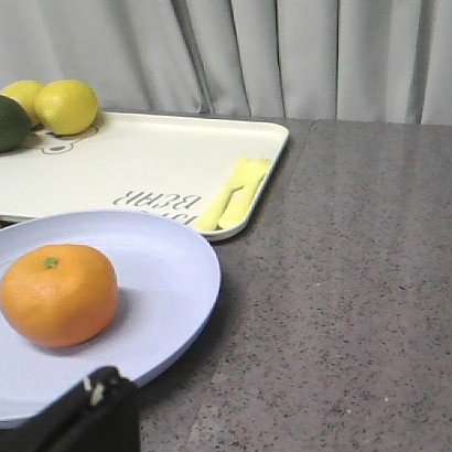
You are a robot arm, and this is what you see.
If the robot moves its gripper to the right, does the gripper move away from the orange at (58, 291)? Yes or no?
yes
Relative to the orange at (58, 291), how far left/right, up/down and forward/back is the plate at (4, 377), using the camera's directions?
left by 3.9 cm, down by 5.7 cm and forward by 1.0 cm
